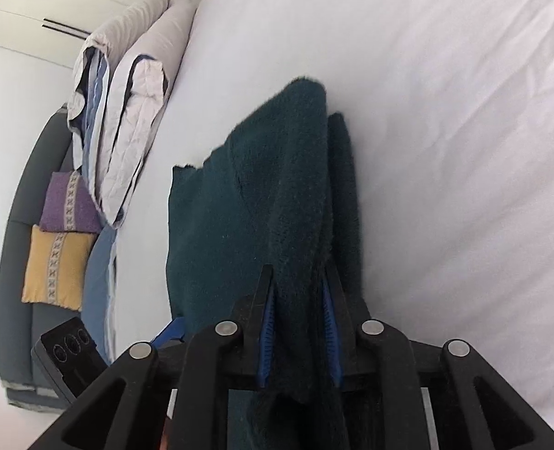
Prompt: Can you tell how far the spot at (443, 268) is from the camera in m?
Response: About 0.100 metres.

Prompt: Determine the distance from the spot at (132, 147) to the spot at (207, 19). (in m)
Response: About 0.415 metres.

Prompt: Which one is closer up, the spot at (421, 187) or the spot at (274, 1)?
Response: The spot at (421, 187).

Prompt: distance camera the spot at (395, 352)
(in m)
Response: About 0.066 metres.

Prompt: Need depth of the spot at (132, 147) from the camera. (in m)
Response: About 0.724 metres.

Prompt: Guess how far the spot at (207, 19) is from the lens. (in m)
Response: About 0.613 metres.

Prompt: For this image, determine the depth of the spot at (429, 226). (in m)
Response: About 0.109 metres.

